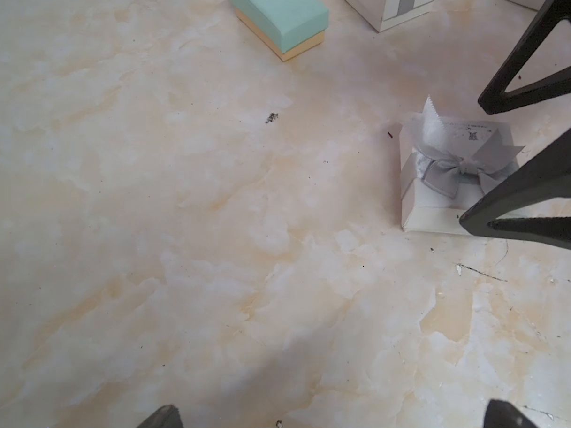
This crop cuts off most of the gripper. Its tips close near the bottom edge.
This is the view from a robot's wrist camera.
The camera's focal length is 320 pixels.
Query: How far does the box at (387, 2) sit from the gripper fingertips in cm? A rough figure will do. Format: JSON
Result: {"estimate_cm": 33}
